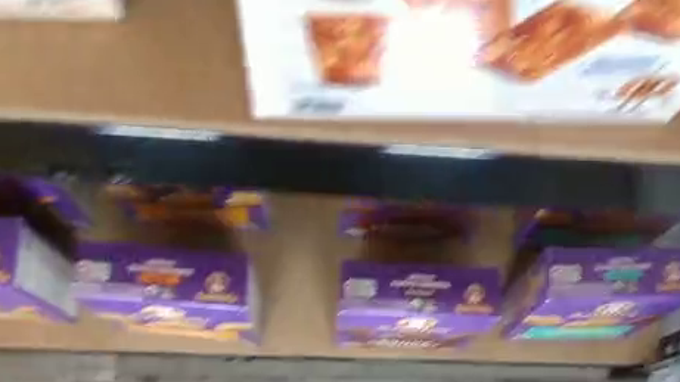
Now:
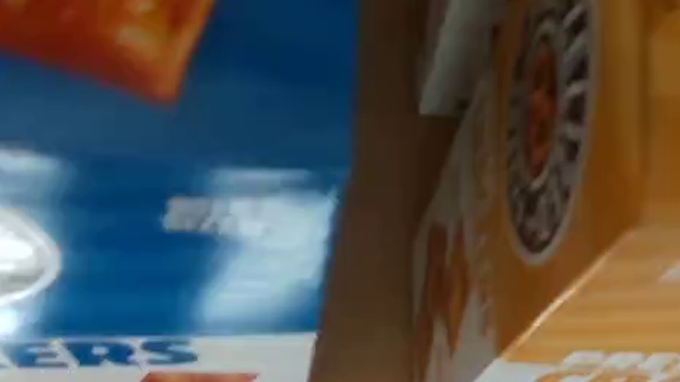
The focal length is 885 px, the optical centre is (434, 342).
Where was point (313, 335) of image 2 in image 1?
out of view
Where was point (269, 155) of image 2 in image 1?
out of view
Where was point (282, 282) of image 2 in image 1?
out of view
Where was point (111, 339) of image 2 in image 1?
out of view
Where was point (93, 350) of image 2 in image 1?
out of view
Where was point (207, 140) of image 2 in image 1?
out of view
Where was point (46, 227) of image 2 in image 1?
out of view
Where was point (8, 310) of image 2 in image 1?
out of view
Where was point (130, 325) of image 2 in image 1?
out of view
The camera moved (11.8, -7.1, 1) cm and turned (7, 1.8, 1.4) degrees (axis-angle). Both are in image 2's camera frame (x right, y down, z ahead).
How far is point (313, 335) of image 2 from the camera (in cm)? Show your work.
In image 1: out of view, so can't triangulate
Depth ≈ 18.8 cm
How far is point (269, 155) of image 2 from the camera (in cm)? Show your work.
In image 1: out of view, so can't triangulate
Depth ≈ 10.9 cm
